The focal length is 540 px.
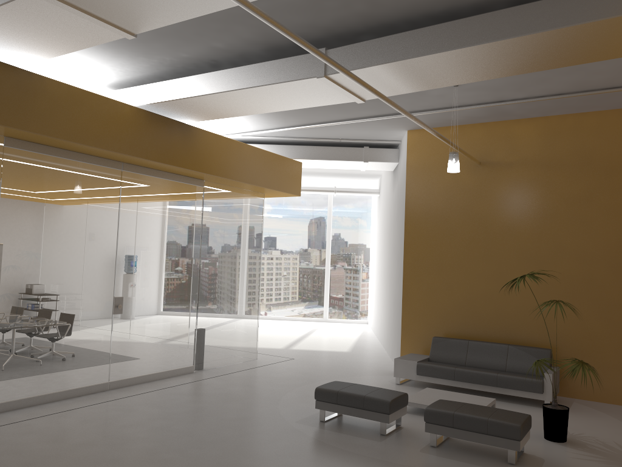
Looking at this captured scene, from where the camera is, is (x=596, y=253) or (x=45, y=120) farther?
(x=596, y=253)

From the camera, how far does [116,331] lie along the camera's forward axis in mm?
7808

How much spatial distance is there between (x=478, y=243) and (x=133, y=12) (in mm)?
6688

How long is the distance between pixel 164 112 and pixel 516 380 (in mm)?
6447

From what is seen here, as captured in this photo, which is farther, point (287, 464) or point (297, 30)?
point (297, 30)

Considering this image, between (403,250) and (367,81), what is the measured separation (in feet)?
14.8

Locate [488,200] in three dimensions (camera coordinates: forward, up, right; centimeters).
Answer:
(928, 57, 305)

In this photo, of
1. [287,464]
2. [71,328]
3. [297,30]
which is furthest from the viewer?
[71,328]

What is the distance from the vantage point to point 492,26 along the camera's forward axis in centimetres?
506

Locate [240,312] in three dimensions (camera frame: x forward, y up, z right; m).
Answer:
(10.16, -1.48, -1.34)

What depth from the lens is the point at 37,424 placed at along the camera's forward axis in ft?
19.7

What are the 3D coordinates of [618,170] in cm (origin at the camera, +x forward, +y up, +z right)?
(827, 96, 472)

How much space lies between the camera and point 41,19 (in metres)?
5.09

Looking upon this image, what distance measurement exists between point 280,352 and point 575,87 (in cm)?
746

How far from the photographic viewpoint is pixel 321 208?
18243 millimetres

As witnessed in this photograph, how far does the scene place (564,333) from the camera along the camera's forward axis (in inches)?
335

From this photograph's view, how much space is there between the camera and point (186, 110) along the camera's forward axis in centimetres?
777

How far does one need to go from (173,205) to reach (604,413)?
708 centimetres

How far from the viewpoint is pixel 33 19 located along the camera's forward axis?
16.7 feet

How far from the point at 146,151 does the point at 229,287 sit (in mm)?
3235

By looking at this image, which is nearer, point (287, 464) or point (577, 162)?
point (287, 464)

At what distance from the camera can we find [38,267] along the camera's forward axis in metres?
6.80

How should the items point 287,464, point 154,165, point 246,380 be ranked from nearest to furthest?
point 287,464
point 154,165
point 246,380
